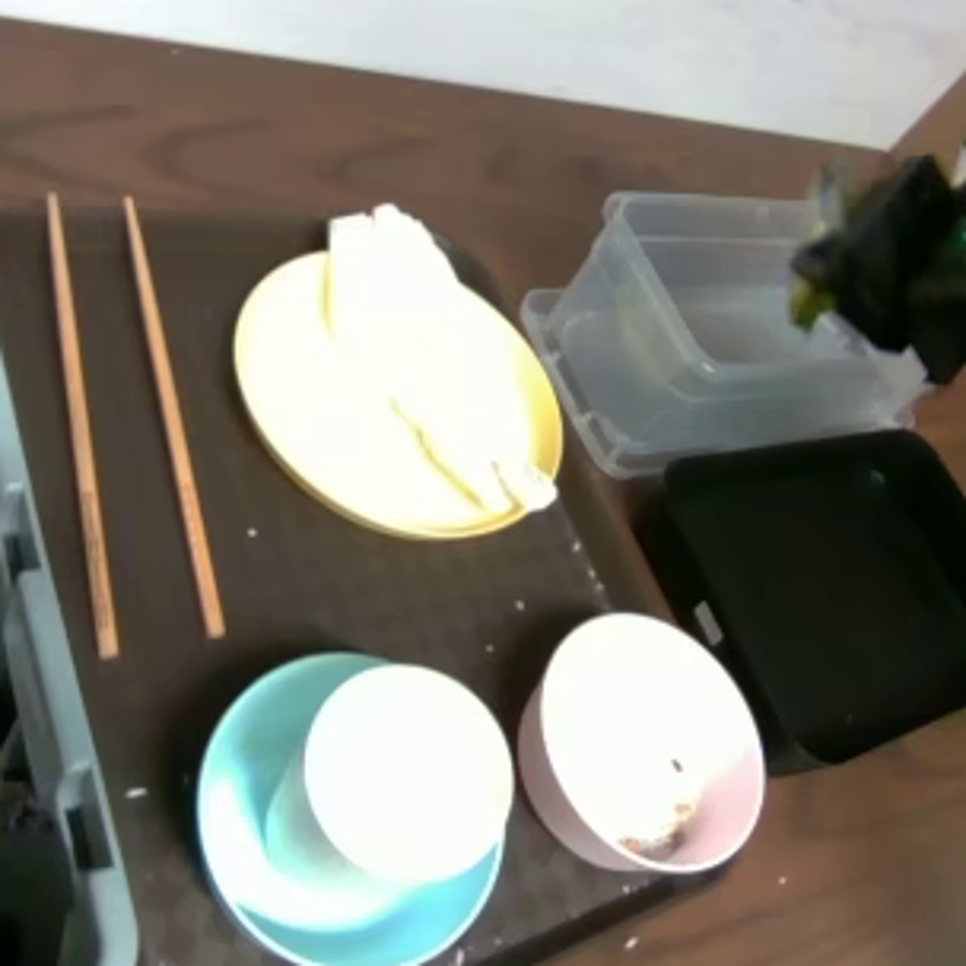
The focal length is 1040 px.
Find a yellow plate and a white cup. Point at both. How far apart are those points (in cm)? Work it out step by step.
Yellow plate: pixel (341, 443), depth: about 52.3 cm
White cup: pixel (392, 802), depth: about 34.7 cm
Gap across the image: about 13.5 cm
Depth gap = 52.3 - 34.7 = 17.6 cm
Total distance = sqrt(gap across the image^2 + depth gap^2) = sqrt(13.5^2 + 17.6^2) = 22.2 cm
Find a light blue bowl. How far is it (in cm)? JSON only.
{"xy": [392, 938], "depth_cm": 38.5}
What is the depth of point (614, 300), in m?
0.603
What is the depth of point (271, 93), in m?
0.650
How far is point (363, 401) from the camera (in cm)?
54.5
